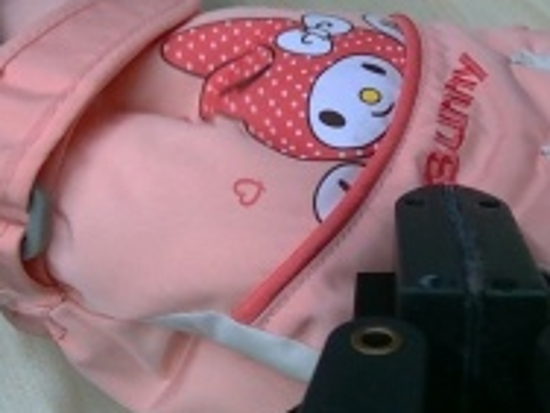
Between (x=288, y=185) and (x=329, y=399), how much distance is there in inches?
1.71

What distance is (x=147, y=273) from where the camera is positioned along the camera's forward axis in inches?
3.92

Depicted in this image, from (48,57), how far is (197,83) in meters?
0.02

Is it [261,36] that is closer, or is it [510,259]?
[510,259]

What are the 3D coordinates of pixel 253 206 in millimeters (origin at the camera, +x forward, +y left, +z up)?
(98, 3, 0)

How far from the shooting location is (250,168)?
0.10m

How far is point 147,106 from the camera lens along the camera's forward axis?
0.11m

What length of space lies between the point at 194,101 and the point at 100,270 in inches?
1.26

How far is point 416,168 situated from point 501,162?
1.3 centimetres

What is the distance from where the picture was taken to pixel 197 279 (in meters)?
0.10

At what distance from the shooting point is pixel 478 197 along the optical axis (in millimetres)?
89

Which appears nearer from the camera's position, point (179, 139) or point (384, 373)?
point (384, 373)

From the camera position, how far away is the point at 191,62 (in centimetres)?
11.2

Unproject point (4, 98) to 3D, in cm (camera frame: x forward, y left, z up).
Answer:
(10.4, 4.0, 1.7)

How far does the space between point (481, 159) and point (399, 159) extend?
1.3cm

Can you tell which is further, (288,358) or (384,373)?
(288,358)

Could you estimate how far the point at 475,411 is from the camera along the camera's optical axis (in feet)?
0.24

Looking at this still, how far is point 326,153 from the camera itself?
99 millimetres

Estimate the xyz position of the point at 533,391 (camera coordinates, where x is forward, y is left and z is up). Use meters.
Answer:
(0.071, -0.030, -0.022)

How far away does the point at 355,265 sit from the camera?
0.10 m
